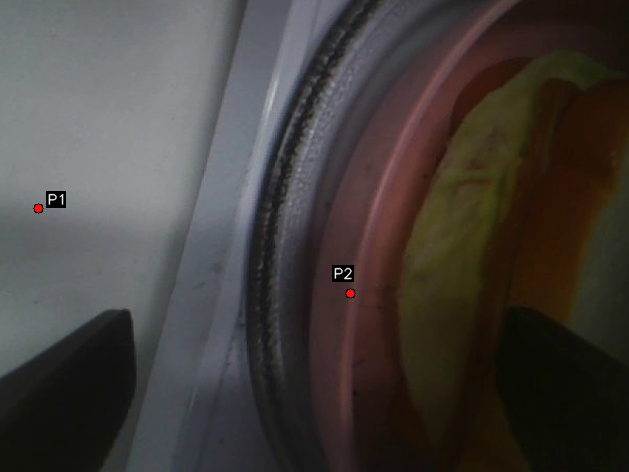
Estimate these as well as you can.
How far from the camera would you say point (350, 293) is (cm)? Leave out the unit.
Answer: 12.7
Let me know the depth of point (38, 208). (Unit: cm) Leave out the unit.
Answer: 15.8
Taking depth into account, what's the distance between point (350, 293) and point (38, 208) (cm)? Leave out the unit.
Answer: 9.9
